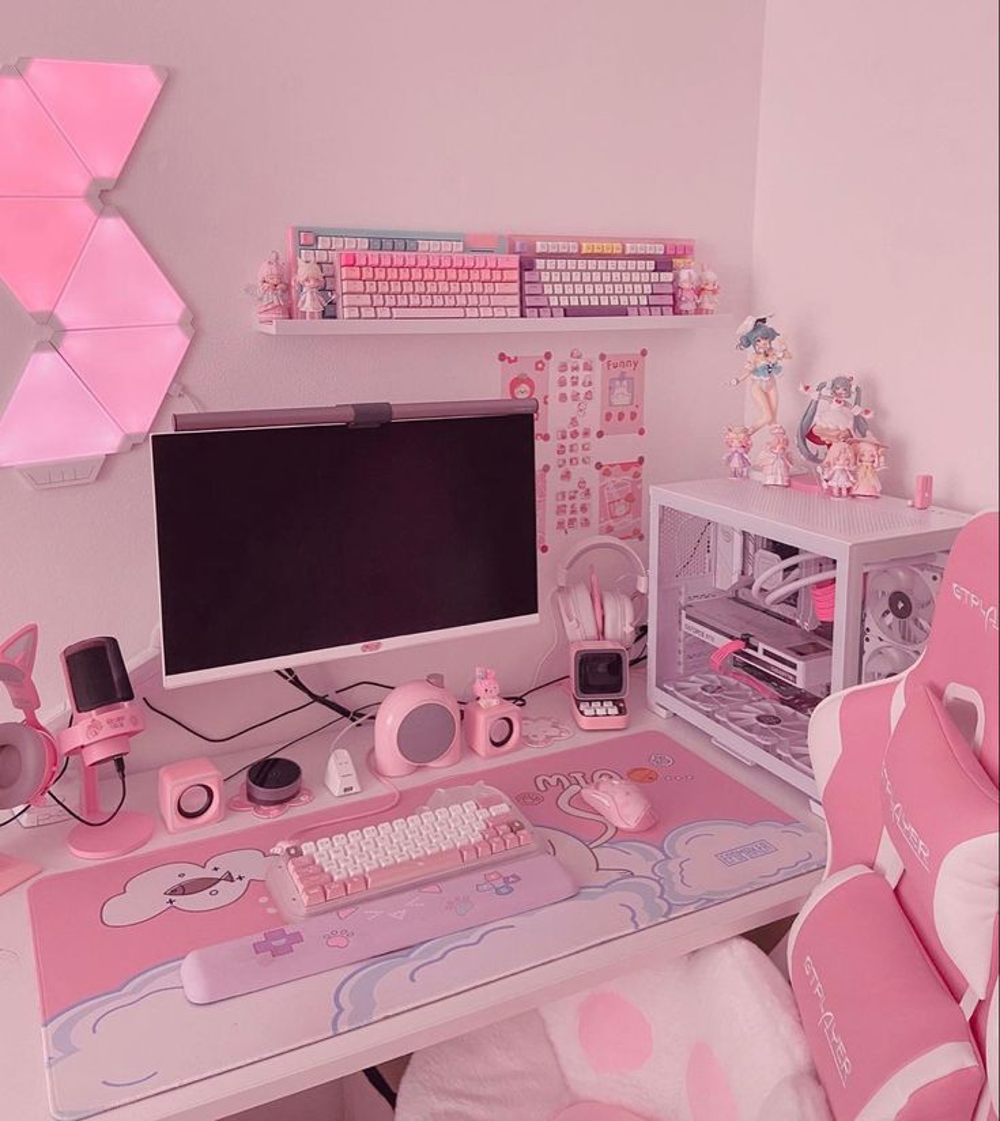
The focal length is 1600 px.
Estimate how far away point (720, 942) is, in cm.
193.4
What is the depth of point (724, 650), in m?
2.285
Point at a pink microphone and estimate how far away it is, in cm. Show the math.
Pixel: (102, 743)
Edge pixels: (94, 640), (108, 855)
Apparent span = √((108 − 94)² + (855 − 640)²) = 215 px
Actual span ≈ 27.8 cm
Depth = focal length × actual span ÷ apparent span = 1600 × 27.8 ÷ 215 = 206.9 cm
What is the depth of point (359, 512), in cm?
215.4
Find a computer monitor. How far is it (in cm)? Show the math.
Pixel: (339, 539)
Edge pixels: (159, 569), (532, 506)
Apparent span = √((532 − 159)² + (569 − 506)²) = 378 px
Actual span ≈ 50.9 cm
Depth = focal length × actual span ÷ apparent span = 1600 × 50.9 ÷ 378 = 215.4 cm
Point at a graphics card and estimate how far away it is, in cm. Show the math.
Pixel: (762, 641)
Edge pixels: (686, 606), (830, 674)
Apparent span = √((830 − 686)² + (674 − 606)²) = 159 px
Actual span ≈ 22.5 cm
Depth = focal length × actual span ÷ apparent span = 1600 × 22.5 ÷ 159 = 226.4 cm
